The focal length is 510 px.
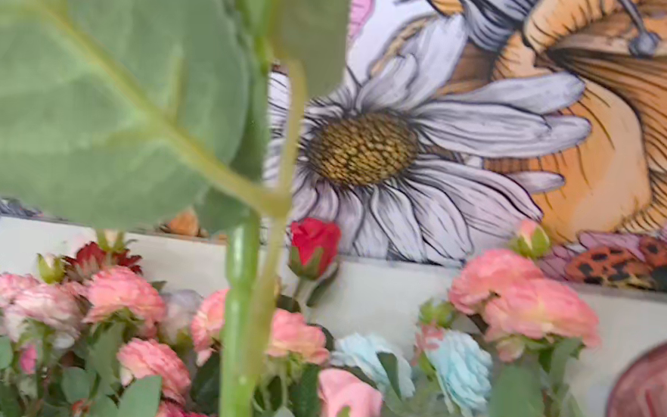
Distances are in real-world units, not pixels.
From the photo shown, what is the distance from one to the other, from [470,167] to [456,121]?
0.047m

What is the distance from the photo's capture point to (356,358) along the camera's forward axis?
1.369 ft

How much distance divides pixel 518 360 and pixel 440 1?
0.252m

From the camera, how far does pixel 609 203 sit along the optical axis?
47.6 centimetres

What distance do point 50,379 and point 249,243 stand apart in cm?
48.9

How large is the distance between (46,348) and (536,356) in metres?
0.429

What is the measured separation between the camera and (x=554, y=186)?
18.75 inches

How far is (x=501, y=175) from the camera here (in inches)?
18.88

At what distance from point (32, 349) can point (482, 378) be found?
42.8cm

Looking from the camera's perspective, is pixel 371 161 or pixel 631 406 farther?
pixel 371 161

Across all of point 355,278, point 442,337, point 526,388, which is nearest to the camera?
point 526,388

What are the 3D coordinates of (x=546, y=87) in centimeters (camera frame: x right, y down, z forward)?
(14.5, -7.7, 41.8)

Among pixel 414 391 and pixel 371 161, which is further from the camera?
pixel 371 161

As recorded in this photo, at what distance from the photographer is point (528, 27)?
1.286ft

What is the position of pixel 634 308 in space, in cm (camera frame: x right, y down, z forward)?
(25.2, 8.6, 50.4)

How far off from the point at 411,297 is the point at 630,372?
309mm

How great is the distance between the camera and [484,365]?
0.422m

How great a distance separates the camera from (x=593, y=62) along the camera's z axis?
399 mm

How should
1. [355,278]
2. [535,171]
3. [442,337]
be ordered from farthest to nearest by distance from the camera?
[355,278] → [535,171] → [442,337]

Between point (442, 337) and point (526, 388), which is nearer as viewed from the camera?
point (526, 388)

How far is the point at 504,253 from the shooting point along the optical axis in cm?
47.9

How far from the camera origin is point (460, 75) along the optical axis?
42.5 centimetres

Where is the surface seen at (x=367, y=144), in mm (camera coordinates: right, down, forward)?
(25, -51, 487)
